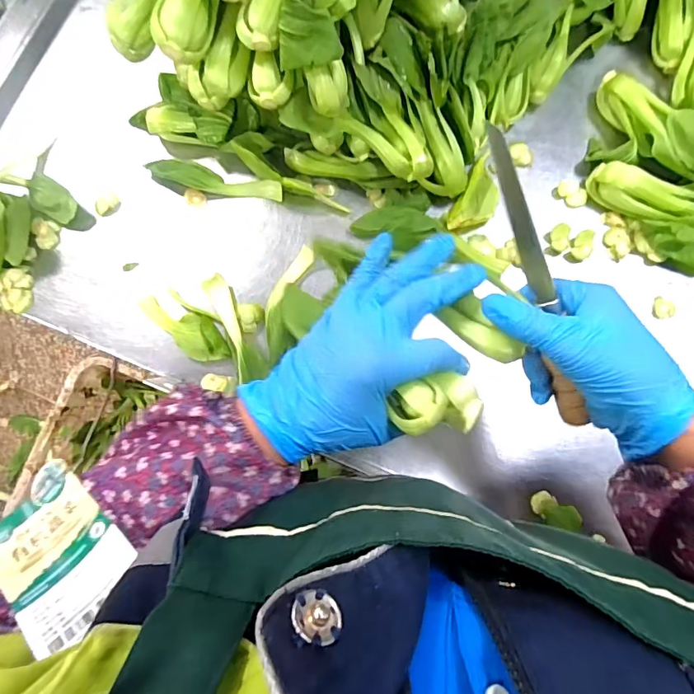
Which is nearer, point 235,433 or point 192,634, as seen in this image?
point 192,634

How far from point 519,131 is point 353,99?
0.660ft

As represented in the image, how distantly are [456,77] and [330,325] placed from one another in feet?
1.163

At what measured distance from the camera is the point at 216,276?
482 mm

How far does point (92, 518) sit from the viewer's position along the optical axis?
0.262 m

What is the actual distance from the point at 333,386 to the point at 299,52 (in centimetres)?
31.6

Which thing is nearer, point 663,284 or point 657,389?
point 657,389

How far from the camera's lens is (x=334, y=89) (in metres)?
0.426

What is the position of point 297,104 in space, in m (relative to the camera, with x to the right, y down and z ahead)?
(-0.048, -0.237, 0.452)

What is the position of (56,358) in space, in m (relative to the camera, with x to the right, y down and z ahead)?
(-0.927, 0.036, 1.479)

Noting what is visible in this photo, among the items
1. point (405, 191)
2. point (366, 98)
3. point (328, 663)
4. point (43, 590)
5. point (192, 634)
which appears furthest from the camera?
point (405, 191)

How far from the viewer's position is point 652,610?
7.00 inches

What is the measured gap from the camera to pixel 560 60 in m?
0.492

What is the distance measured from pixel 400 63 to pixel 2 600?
52.2 centimetres

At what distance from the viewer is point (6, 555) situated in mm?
257

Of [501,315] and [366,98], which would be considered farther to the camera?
[366,98]

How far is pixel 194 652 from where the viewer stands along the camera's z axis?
0.487ft

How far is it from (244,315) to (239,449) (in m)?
0.241

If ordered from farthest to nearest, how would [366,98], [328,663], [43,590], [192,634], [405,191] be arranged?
[405,191] → [366,98] → [43,590] → [192,634] → [328,663]

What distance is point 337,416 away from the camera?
10.74 inches

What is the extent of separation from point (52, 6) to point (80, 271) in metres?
0.344

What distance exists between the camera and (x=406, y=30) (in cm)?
45.7

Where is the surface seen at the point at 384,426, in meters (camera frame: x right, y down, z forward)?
(0.023, 0.049, 0.287)
